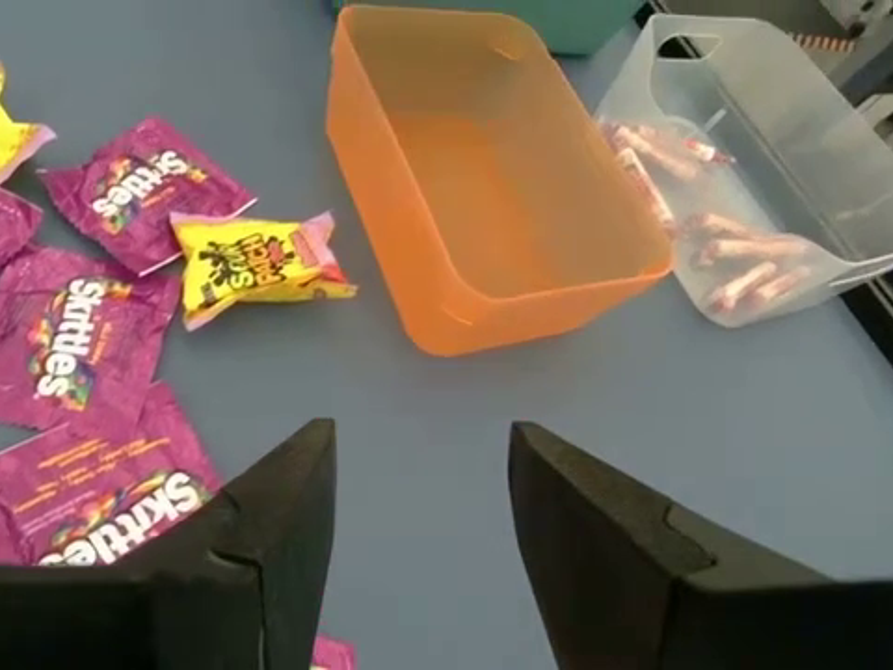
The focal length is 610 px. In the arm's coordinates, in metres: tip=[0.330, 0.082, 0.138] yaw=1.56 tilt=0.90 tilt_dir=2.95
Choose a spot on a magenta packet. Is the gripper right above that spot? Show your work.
Magenta packet: at (147, 177)
Going straight down, the gripper lands at: (314, 572)
Error right in the image ~ -0.093 m
Error up in the image ~ 0.175 m
Image right, in the arm's axes = (cos(yaw), sin(yaw)) = (cos(1.56), sin(1.56)) = (0.011, 1.000)
Image up, in the arm's axes = (-sin(yaw), cos(yaw)) = (-1.000, 0.011)
Move = error right * image right + error up * image up = -0.093 * (0.011, 1.000) + 0.175 * (-1.000, 0.011) = (-0.176, -0.091) m
New position = tip + move = (0.330, 0.082) + (-0.176, -0.091) = (0.154, -0.009) m
Distance to move = sqrt((-0.176)**2 + (-0.091)**2) = 0.198 m
Lined up (within 0.02 m)? 0.198 >= 0.02, so no
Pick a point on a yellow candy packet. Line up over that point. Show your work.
Yellow candy packet: at (259, 261)
Going straight down, the gripper lands at: (314, 572)
Error right in the image ~ -0.034 m
Error up in the image ~ 0.126 m
Image right, in the arm's axes = (cos(yaw), sin(yaw)) = (cos(1.56), sin(1.56)) = (0.011, 1.000)
Image up, in the arm's axes = (-sin(yaw), cos(yaw)) = (-1.000, 0.011)
Move = error right * image right + error up * image up = -0.034 * (0.011, 1.000) + 0.126 * (-1.000, 0.011) = (-0.126, -0.033) m
New position = tip + move = (0.330, 0.082) + (-0.126, -0.033) = (0.204, 0.049) m
Distance to move = sqrt((-0.126)**2 + (-0.033)**2) = 0.130 m
Lined up before the move (within 0.02 m)? 0.130 >= 0.02, so no
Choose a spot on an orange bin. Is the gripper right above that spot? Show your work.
Orange bin: at (519, 239)
Going straight down, the gripper lands at: (314, 572)
Error right in the image ~ 0.114 m
Error up in the image ~ 0.191 m
Image right, in the arm's axes = (cos(yaw), sin(yaw)) = (cos(1.56), sin(1.56)) = (0.011, 1.000)
Image up, in the arm's axes = (-sin(yaw), cos(yaw)) = (-1.000, 0.011)
Move = error right * image right + error up * image up = 0.114 * (0.011, 1.000) + 0.191 * (-1.000, 0.011) = (-0.190, 0.116) m
New position = tip + move = (0.330, 0.082) + (-0.190, 0.116) = (0.140, 0.198) m
Distance to move = sqrt((-0.190)**2 + 0.116**2) = 0.223 m
Lined up (within 0.02 m)? 0.223 >= 0.02, so no
